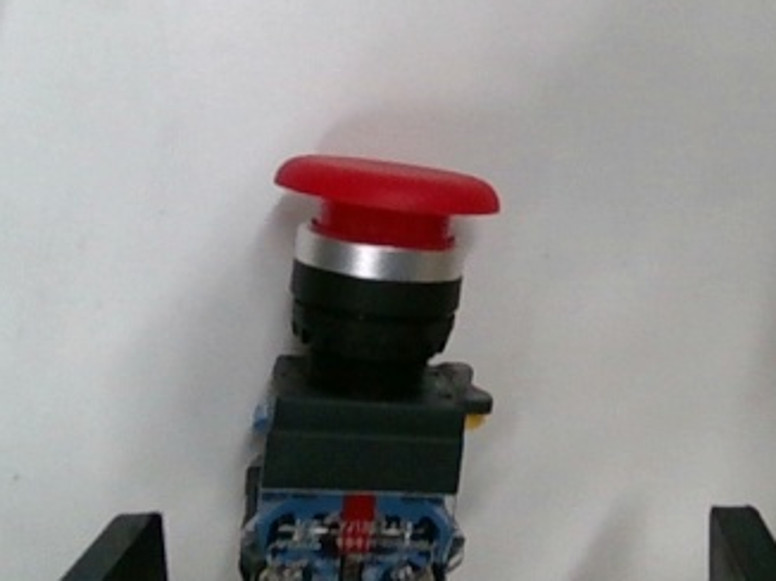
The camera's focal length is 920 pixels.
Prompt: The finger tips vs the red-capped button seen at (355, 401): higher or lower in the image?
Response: Lower.

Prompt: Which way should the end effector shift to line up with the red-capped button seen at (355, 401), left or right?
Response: Left.

